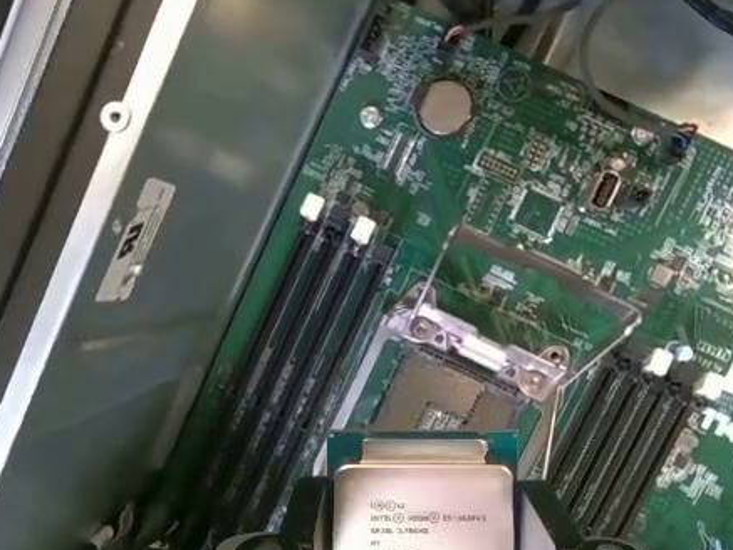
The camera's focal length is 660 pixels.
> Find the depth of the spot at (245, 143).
Around 19.4 centimeters.
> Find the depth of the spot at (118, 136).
Around 10.8 centimeters.
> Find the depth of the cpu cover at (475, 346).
Around 24.0 centimeters.
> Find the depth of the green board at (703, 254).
Around 24.3 centimeters.
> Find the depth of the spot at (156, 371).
Around 21.1 centimeters.
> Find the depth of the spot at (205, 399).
Around 26.0 centimeters.
